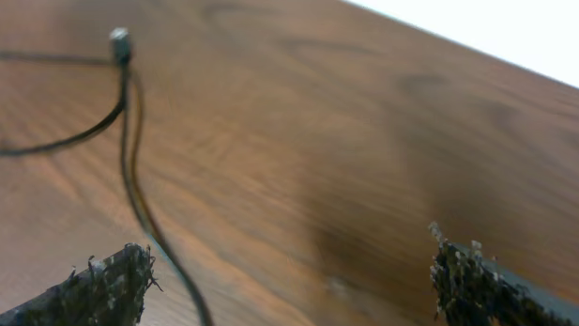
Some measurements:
The surface at (428,298) and the surface at (564,195) differ in depth, and the closer of them is the surface at (428,298).
From where the picture was taken, the surface at (420,253) is about 24.1cm away.
Of the surface at (510,104) and the surface at (373,257), the one with the larger depth is the surface at (510,104).
The photo places the surface at (411,43) at a depth of 34.5cm.
The surface at (28,82) sits 29.5cm from the camera.
The surface at (428,298) and the surface at (564,195) are 16.3cm apart.
